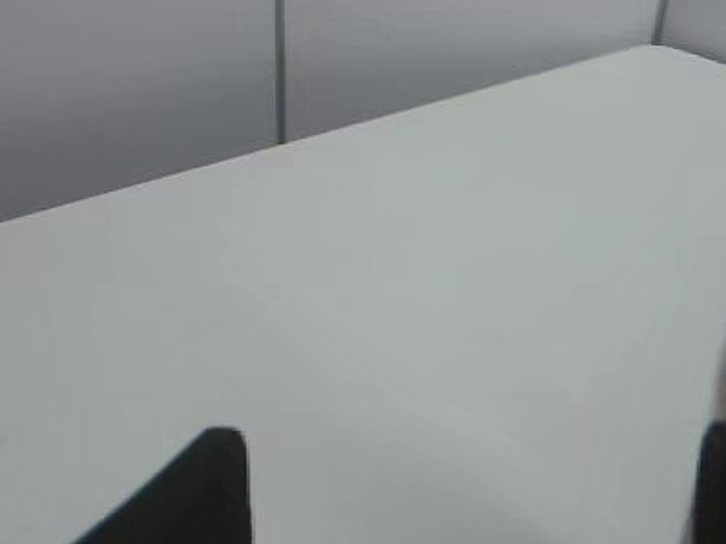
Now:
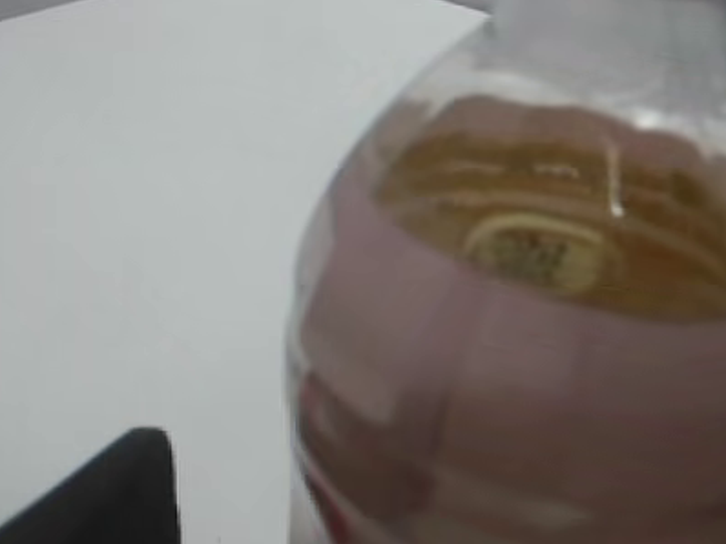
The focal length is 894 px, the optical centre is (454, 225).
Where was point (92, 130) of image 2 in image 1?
[509, 197]
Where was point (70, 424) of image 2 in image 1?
[498, 419]
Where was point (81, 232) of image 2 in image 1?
[502, 278]
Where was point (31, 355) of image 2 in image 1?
[471, 365]
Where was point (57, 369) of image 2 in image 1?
[488, 378]
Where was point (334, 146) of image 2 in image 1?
[702, 227]
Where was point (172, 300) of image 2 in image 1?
[568, 340]
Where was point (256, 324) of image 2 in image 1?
[632, 369]
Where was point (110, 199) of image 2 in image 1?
[522, 254]
